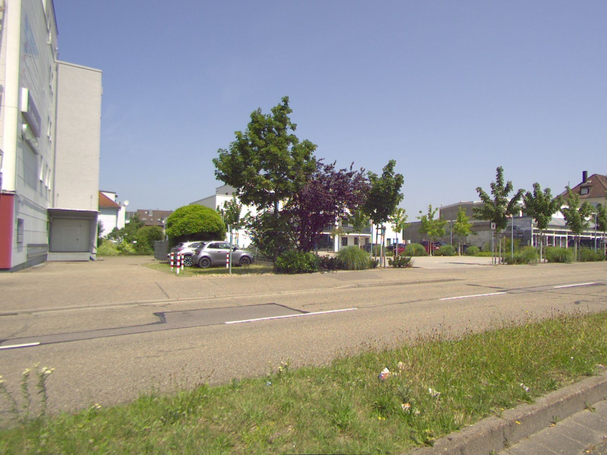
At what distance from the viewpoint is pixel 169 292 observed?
10.7 meters

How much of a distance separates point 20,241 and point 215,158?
412 inches

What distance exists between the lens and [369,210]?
18.7 meters

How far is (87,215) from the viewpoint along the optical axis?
30572 mm

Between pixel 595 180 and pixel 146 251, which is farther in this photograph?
pixel 595 180

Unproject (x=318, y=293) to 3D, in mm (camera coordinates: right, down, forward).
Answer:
(456, 1852, 10839)

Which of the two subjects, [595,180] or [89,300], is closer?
[89,300]

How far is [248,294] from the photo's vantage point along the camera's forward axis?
11.0 m

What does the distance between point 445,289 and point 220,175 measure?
10123mm

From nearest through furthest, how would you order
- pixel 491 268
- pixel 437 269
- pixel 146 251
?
1. pixel 437 269
2. pixel 491 268
3. pixel 146 251

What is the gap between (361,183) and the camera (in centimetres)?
1522

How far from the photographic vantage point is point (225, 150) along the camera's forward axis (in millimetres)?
15583

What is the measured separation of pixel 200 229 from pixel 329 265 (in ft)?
47.5

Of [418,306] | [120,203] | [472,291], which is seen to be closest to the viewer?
[418,306]

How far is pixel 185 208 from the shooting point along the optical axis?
28343 millimetres

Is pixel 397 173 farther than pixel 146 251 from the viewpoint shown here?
No

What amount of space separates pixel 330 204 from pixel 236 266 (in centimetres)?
625

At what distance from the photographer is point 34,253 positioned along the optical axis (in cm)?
2309

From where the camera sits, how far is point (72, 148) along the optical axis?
30.1 meters

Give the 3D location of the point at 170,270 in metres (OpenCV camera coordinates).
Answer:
(-5.93, 1.87, 17.07)

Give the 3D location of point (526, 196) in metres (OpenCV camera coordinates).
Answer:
(16.03, -2.12, 25.92)

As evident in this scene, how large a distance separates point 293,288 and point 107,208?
52.8 m

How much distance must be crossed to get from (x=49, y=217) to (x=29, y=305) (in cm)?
2424
